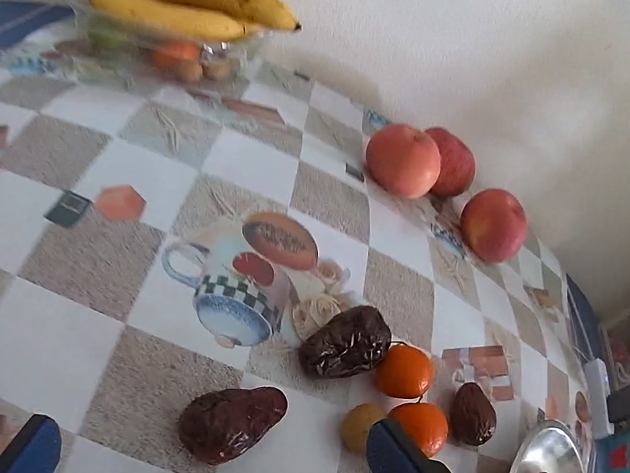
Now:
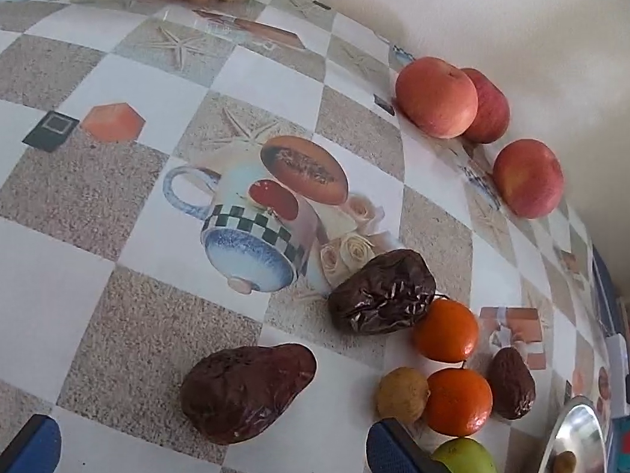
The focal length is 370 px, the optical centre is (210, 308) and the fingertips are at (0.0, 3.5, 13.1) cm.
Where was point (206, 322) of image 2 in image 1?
[198, 371]
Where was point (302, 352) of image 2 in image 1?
[275, 393]
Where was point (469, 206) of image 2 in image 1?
[432, 259]
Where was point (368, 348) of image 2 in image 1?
[334, 389]
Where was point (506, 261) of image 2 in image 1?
[469, 306]
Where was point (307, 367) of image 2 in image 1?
[279, 405]
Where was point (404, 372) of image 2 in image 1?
[365, 408]
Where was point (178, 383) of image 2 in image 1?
[175, 419]
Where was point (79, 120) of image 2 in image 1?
[92, 201]
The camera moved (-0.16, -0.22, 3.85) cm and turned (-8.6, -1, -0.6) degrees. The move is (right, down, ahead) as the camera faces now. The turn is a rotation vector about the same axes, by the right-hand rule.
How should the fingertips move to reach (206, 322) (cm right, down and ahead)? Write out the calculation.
Same point in image 1: (198, 371)
Lens distortion: small
Corrected for the turn = (198, 371) rotated by (8.6, 1, 0.6) degrees = (204, 315)
Shift in y = 315 - 322 = -7 px, too small to triangulate
Depth ≈ 15.2 cm
Right of the camera = (x - centre x) * depth / focal length = (206 - 210) * 15.2 / 370 = -0.2 cm
Down from the camera = (y - centre y) * depth / focal length = (322 - 308) * 15.2 / 370 = 0.6 cm
From the fingertips = (right, down, depth) - fingertips = (-0.2, 0.6, 15.2) - (0.0, 3.5, 13.1) = (-0.2, -2.9, 2.1) cm
Between the fingers? no
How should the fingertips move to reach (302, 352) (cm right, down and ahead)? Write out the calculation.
Same point in image 1: (275, 393)
Lens distortion: small
Corrected for the turn = (275, 393) rotated by (8.6, 1, 0.6) degrees = (280, 337)
Shift in x = 280 - 302 = -22 px
Pixels from centre = 280 - 210 = 70 px
Depth = (focal length * move right - pixels from centre * move ahead) / shift = (370 * (-0.16) - 70 * 3.85) / (-22) = (-59.2 - 269.5) / (-22) = -328.7 / (-22) = 14.9 cm
Right of the camera = (x - centre x) * depth / focal length = (302 - 210) * 14.9 / 370 = 3.7 cm
Down from the camera = (y - centre y) * depth / focal length = (352 - 308) * 14.9 / 370 = 1.8 cm
From the fingertips = (right, down, depth) - fingertips = (3.7, 1.8, 14.9) - (0.0, 3.5, 13.1) = (3.7, -1.7, 1.8) cm
Between the fingers? no
